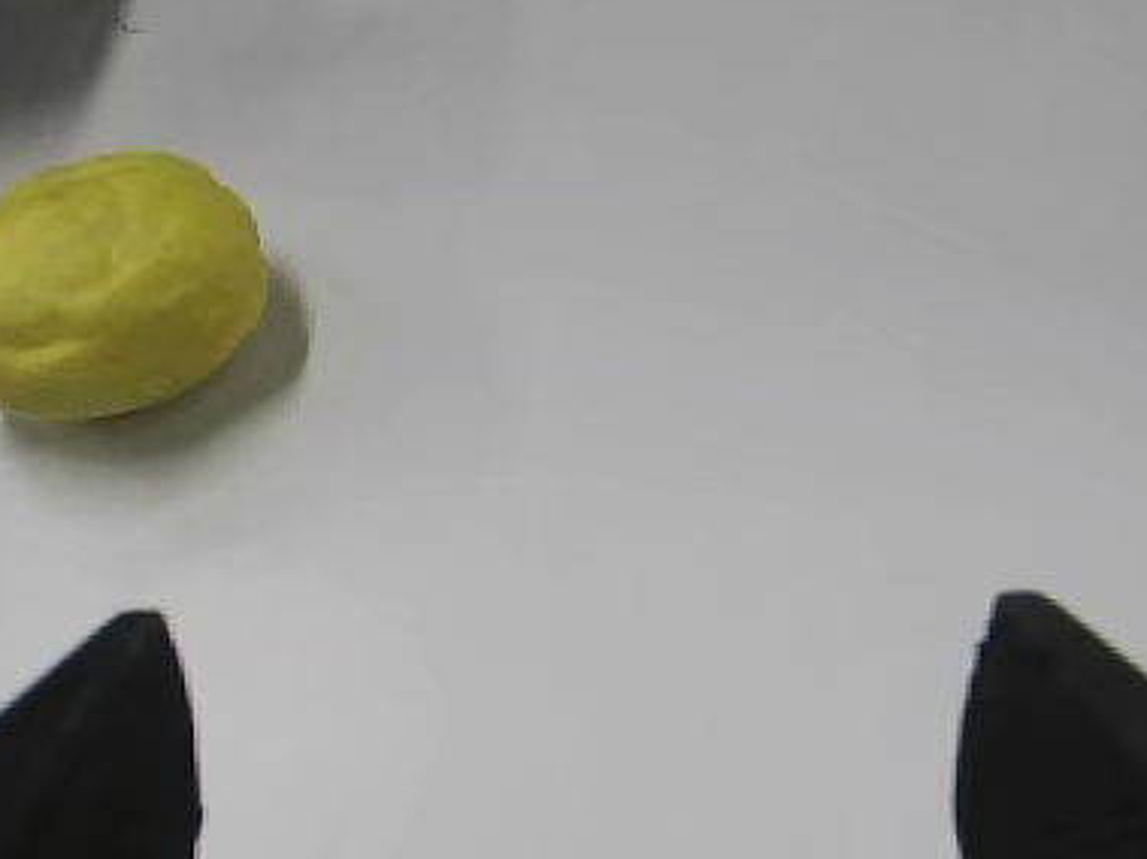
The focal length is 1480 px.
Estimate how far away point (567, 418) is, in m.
0.390
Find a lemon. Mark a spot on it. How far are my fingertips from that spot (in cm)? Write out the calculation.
Where the fingertips would meet: pixel (588, 727), depth: about 12.1 cm
Lemon: pixel (98, 288), depth: about 34.0 cm
Forward = object depth - fingertip depth = 34.0 - 12.1 = 21.9 cm
Right of the fingertips: about -11.4 cm
Down from the fingertips: about -5.5 cm
Total distance = sqrt(forward^2 + right^2 + down^2) = sqrt(21.9^2 + (-11.4)^2 + (-5.5)^2) = 25.3 cm
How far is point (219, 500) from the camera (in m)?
0.376
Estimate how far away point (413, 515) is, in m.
0.376
